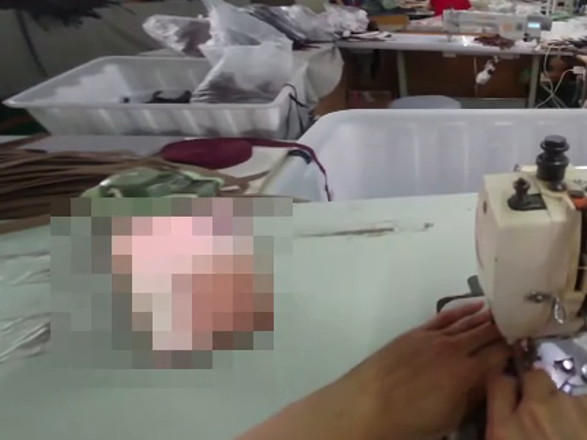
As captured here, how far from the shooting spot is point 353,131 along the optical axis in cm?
119.8

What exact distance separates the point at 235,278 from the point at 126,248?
0.083 meters

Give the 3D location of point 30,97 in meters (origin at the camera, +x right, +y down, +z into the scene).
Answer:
(-0.724, -0.509, 1.711)

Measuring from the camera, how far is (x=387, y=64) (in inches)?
100.14

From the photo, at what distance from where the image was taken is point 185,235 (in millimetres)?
399

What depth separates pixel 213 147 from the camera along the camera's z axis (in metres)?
0.941

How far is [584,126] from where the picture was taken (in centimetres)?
106.3

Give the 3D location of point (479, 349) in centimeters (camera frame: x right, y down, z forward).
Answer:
(13.0, 13.4, 34.8)

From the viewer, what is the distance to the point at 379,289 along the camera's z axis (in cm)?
46.9

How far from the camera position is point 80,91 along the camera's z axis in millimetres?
1825

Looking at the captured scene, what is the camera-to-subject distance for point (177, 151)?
94.1 cm

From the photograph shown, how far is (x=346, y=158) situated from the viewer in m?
1.243

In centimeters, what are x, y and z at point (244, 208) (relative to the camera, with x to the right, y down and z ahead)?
(-3.7, -1.3, 40.9)
